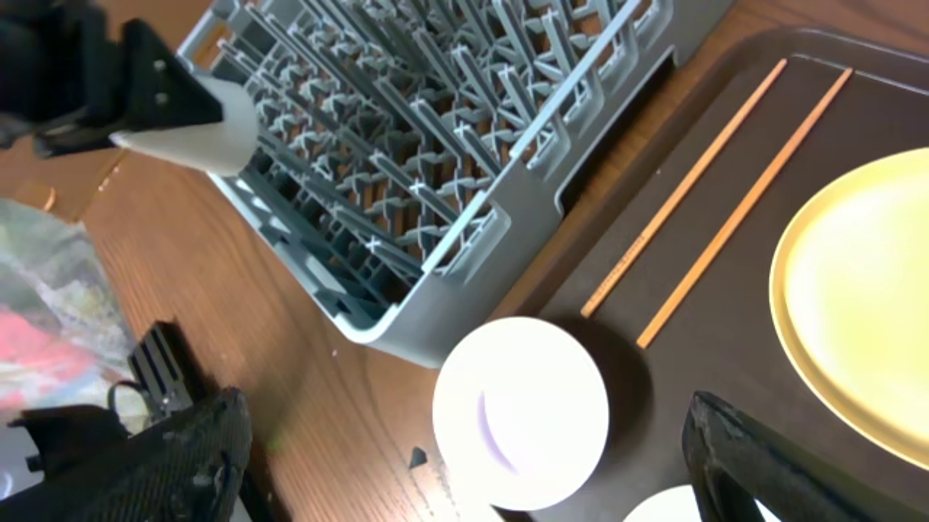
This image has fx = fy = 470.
Question: Need the left-right offset of the small white bowl near (520, 406) wrt the fingertips. Give it in inches. Reply in plain English.
Answer: 1.7 in right to line up with the small white bowl near (520, 406).

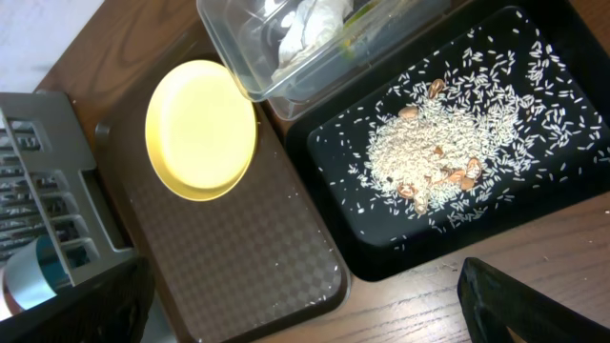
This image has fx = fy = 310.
Question: Need the left-right offset of the black tray near (379, 255) wrt the fingertips. Give it in inches. Reply in plain English.
Answer: 3.4 in right to line up with the black tray near (379, 255).

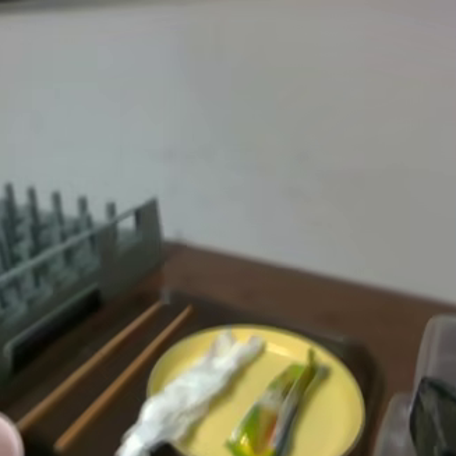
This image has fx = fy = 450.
Question: Need the left-right offset of the plate near (328, 426) wrt the fingertips. Give it in inches. Tell me briefly.
Answer: 4.7 in right to line up with the plate near (328, 426).

